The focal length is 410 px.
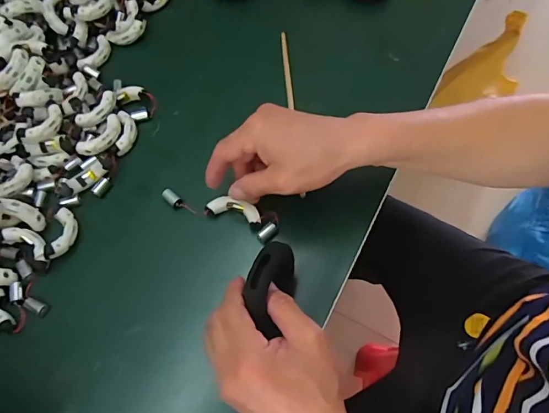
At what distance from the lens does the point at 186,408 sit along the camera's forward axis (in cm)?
34.7

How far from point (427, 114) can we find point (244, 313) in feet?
0.77

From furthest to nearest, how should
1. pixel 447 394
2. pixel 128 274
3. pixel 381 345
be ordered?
pixel 381 345, pixel 447 394, pixel 128 274

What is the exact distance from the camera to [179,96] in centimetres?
50.5

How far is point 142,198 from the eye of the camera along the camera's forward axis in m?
0.44

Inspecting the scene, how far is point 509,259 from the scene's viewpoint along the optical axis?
582 millimetres

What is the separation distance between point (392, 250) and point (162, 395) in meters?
0.58

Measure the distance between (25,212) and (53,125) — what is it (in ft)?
0.32

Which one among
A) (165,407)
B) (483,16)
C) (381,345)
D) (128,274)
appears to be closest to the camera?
(165,407)

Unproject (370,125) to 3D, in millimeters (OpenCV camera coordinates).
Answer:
(81, -69, 351)

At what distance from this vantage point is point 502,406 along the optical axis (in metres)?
0.38

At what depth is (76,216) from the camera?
16.86 inches

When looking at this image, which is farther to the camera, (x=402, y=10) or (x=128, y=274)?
(x=402, y=10)

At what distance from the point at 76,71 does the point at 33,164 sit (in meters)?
0.14

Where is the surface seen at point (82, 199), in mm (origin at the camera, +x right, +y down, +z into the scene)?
(-203, -8, 436)

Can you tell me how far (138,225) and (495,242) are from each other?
3.199 feet

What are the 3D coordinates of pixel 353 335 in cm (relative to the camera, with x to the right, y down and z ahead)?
(21.1, 34.4, 110.3)

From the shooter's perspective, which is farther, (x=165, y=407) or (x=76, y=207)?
(x=76, y=207)

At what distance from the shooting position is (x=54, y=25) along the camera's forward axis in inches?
20.28

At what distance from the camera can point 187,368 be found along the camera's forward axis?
36.3 cm

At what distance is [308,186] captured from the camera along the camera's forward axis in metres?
0.35

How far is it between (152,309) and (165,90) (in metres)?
0.27

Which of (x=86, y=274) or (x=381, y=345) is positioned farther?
(x=381, y=345)
